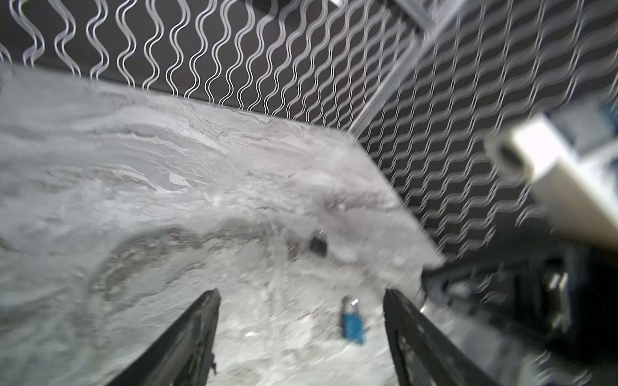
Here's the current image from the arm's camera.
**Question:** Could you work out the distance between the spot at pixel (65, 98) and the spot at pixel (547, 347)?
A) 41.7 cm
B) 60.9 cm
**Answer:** B

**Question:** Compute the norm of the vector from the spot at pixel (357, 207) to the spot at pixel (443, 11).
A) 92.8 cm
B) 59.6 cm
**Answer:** B

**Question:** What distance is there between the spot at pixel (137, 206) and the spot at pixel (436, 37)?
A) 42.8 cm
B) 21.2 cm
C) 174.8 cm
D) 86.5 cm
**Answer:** D

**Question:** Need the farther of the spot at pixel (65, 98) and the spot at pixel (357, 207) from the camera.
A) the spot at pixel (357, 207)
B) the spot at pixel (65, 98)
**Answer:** A

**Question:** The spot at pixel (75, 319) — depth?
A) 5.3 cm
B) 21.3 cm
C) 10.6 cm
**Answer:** B

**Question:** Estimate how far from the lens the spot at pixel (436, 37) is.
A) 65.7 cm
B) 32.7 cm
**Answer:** A

